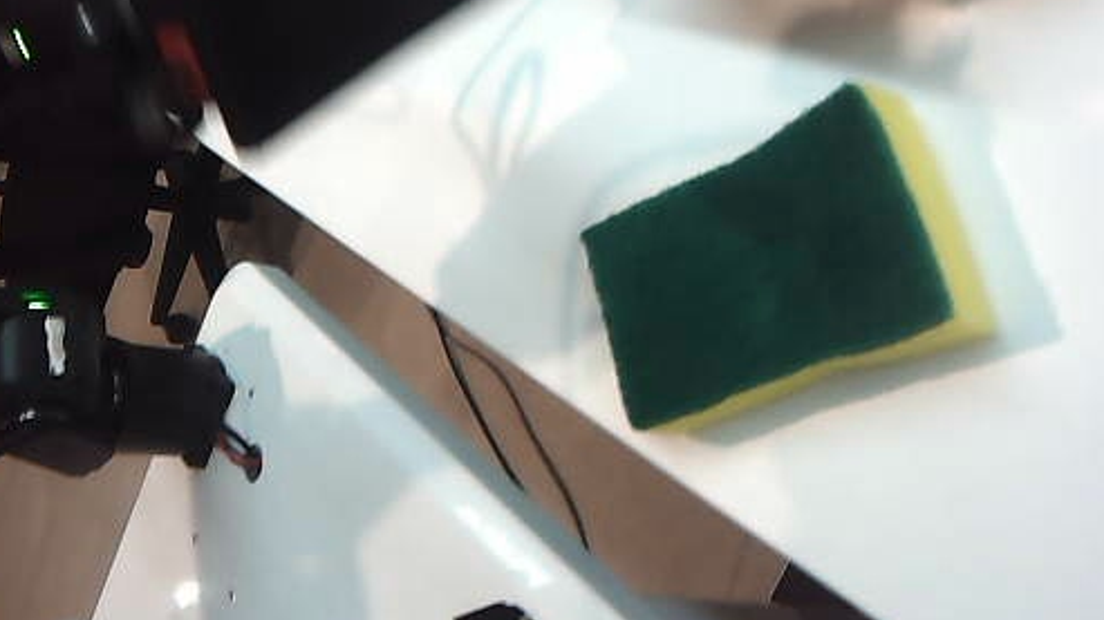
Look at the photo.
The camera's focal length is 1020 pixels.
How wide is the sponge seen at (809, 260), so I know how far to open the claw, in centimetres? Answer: Looks like 6.7 centimetres.
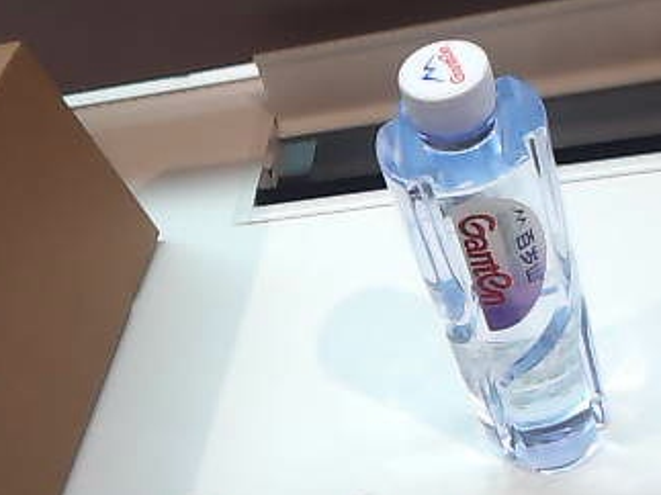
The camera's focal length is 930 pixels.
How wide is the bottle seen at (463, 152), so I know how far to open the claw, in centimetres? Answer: Looks like 5.7 centimetres.
